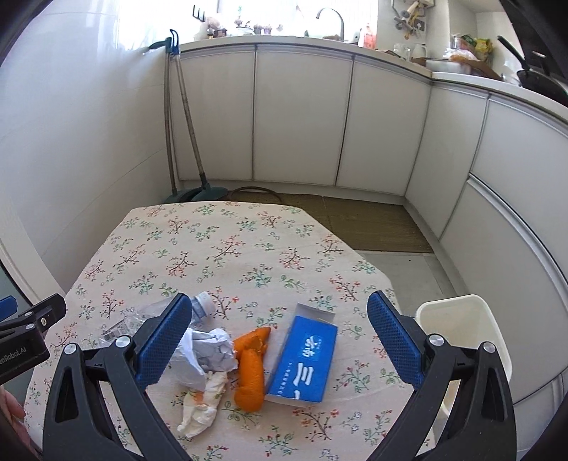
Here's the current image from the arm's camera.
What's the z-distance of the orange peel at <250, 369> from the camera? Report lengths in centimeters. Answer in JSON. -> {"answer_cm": 20.6}
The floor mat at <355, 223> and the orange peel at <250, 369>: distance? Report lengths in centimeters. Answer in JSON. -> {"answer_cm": 86.8}
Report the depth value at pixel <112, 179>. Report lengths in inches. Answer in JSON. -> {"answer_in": 21.5}
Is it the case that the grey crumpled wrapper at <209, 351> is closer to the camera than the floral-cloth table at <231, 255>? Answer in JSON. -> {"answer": true}
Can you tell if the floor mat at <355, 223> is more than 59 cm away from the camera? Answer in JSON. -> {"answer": true}
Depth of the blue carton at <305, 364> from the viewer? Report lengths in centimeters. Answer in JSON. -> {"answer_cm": 21.1}
